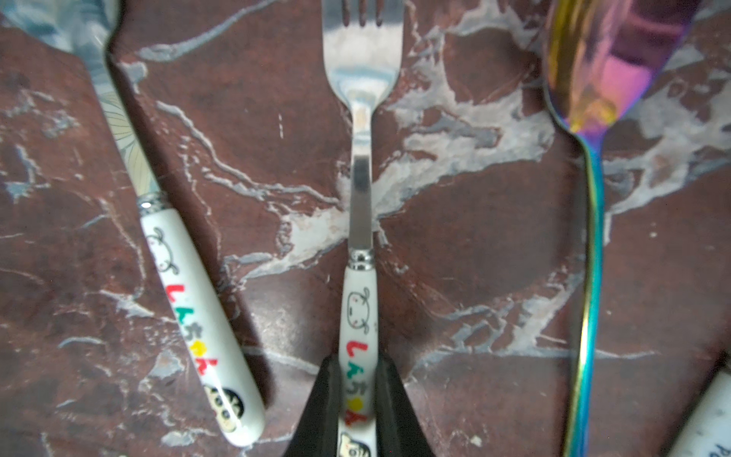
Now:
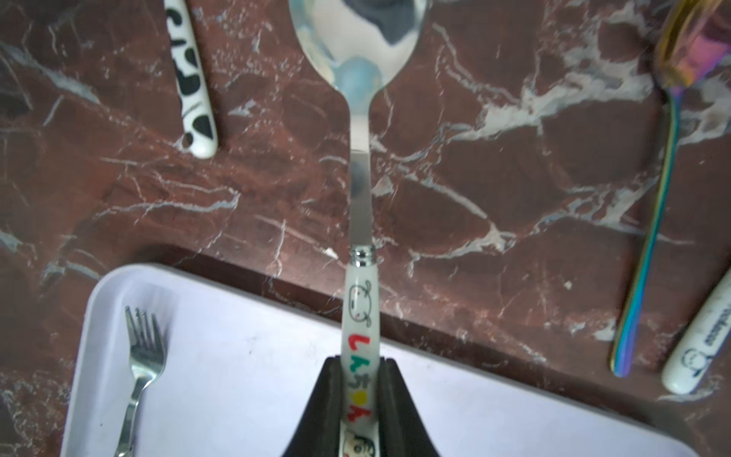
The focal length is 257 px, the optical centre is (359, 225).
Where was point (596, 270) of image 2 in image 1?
[514, 415]
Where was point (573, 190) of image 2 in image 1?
[456, 315]
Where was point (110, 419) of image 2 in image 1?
out of view
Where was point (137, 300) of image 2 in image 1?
out of view
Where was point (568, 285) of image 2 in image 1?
[476, 441]
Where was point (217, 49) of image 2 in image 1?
out of view
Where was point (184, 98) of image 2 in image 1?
out of view
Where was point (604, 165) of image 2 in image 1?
[497, 269]
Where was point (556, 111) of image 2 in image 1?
[402, 203]
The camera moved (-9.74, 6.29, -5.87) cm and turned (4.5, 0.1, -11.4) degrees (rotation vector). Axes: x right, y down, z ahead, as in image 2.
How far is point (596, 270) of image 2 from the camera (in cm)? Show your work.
In image 1: (514, 415)
Lens distortion: small, but non-square pixels can throw off triangulation
Estimated depth ≈ 15.4 cm
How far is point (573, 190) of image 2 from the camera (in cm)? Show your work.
In image 1: (456, 315)
Lens distortion: small
Without the rotation = (456, 315) rotated by (-4.5, -0.1, 11.4) degrees = (436, 356)
Disparity in y = 356 - 190 = 166 px
Pixels from centre = 356 - 225 = 131 px
Depth = (focal length · move down - pixels from centre · move ahead) / disparity = (257 · 6.29 - 131 · (-5.87)) / 166 = (1616.53 - (-768.97)) / 166 = 2385.5 / 166 = 14.4 cm
